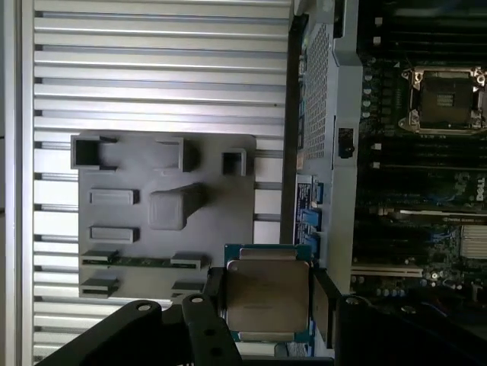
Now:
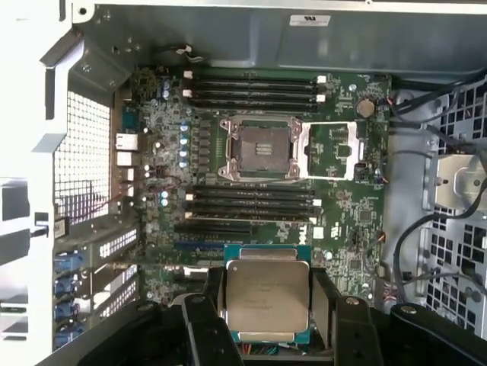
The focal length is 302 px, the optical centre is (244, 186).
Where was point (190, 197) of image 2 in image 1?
[379, 146]
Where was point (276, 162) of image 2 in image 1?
[457, 114]
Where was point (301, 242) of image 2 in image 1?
[479, 195]
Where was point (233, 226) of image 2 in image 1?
[410, 178]
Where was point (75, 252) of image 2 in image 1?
hidden
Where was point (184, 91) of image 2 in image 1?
[375, 38]
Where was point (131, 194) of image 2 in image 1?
hidden
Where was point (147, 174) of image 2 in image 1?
hidden
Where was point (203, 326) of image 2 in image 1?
on the gripper
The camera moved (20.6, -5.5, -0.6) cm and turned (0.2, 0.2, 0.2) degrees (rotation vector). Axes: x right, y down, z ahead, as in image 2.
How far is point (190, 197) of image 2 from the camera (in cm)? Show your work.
In image 1: (379, 146)
Lens distortion: small
Corrected for the turn = (379, 146) rotated by (-0.2, -0.2, -0.2) degrees = (378, 147)
Parallax in x = 378 − 190 = 188 px
Pixels from centre = 378 − 244 = 134 px
Depth = (focal length × move right − pixels from centre × move ahead) / parallax = (302 × 20.6 − 134 × (-0.6)) / 188 = (6221.2 − (-80.4)) / 188 = 6301.6 / 188 = 33.5 cm
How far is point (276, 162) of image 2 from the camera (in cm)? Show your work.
In image 1: (457, 114)
Lens distortion: small
Corrected for the turn = (457, 114) rotated by (-0.2, -0.2, -0.2) degrees = (455, 115)
Parallax in x = 455 − 276 = 179 px
Pixels from centre = 455 − 244 = 211 px
Depth = (focal length × move right − pixels from centre × move ahead) / parallax = (302 × 20.6 − 211 × (-0.6)) / 179 = (6221.2 − (-126.6)) / 179 = 6347.8 / 179 = 35.5 cm
